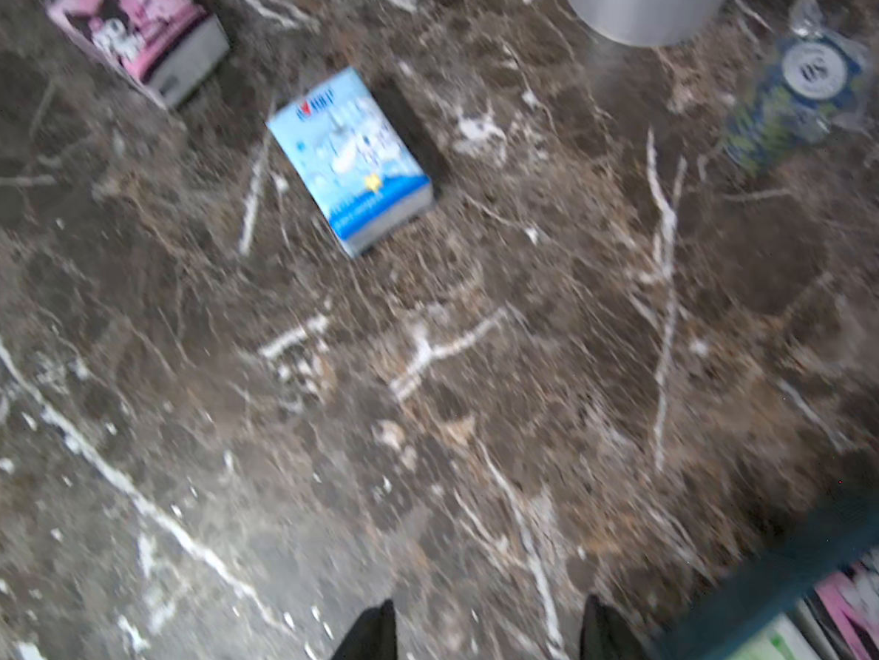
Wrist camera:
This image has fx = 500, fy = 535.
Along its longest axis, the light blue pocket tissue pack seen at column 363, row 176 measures 7.7 cm.
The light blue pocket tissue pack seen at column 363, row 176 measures 5.1 cm across.
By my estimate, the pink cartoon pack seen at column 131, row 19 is 26.4 cm from the camera.
